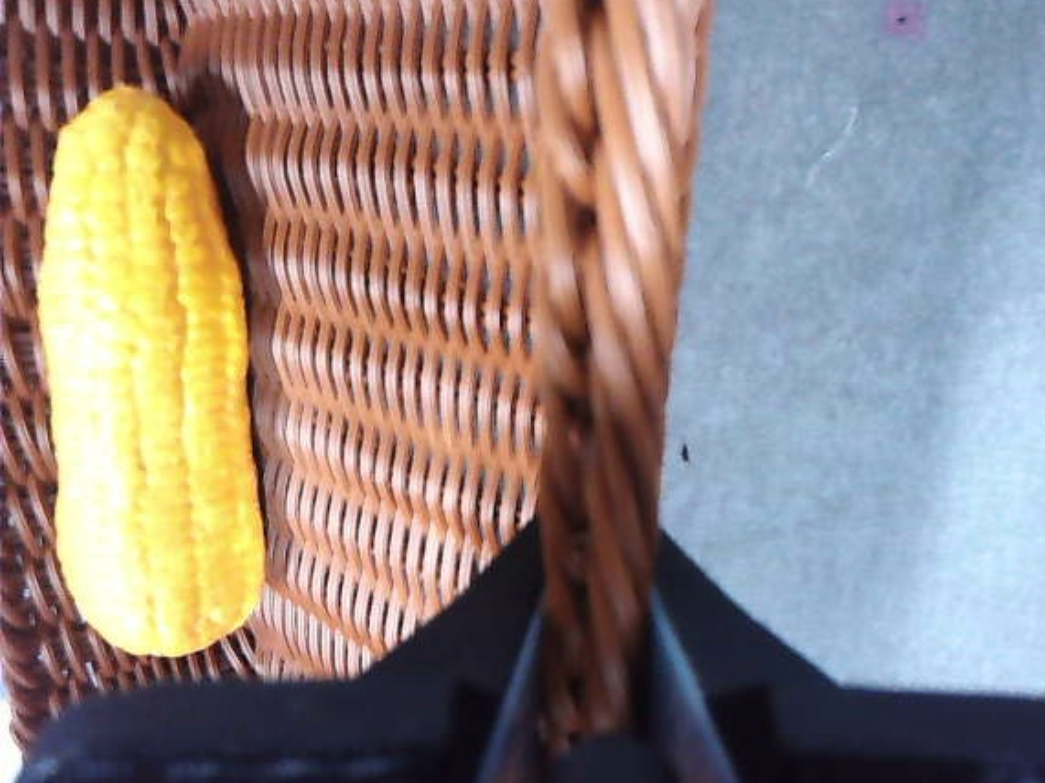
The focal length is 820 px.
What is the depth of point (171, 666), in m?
0.226
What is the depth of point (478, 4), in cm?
15.0
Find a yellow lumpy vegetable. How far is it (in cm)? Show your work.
Pixel: (160, 533)
Edges: (124, 86), (169, 655)
Size in pixels = √((169 − 124)² + (655 − 86)²) = 571 px
Actual size ≈ 12.9 cm
Distance from the camera = focal length × actual size ÷ size in pixels = 820 × 12.9 ÷ 571 = 18.5 cm
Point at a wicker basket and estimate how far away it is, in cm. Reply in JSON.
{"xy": [462, 353], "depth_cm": 16.4}
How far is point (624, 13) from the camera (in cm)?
8.2
